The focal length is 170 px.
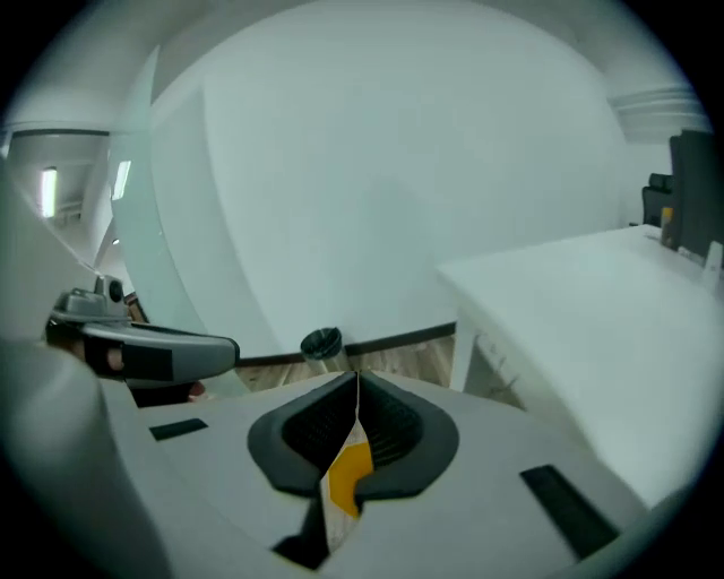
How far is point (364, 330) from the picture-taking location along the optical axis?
108.6 cm

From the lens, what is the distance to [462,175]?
2.393ft

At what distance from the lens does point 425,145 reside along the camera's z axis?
2.236 ft

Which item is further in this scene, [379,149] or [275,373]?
[275,373]

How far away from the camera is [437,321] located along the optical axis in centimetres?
106.1

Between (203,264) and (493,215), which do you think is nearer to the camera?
(493,215)

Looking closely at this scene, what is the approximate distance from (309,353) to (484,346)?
3.009ft

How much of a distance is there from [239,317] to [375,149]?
134.7 centimetres

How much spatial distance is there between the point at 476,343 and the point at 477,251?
92.6 cm

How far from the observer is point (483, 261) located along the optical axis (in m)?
0.23

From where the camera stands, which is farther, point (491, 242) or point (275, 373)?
point (275, 373)

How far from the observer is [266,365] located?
1199 mm

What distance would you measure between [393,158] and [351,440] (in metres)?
1.36

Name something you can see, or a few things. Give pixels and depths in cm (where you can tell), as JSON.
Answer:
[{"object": "thin wrapper", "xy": [348, 464]}, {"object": "trash can", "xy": [321, 344], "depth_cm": 100.4}]

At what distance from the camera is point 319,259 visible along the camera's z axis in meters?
0.92

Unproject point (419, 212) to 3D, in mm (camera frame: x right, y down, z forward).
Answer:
(301, -381, 816)

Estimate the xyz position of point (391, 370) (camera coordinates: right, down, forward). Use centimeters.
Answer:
(18.9, 51.4, 96.6)

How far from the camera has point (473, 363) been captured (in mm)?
200
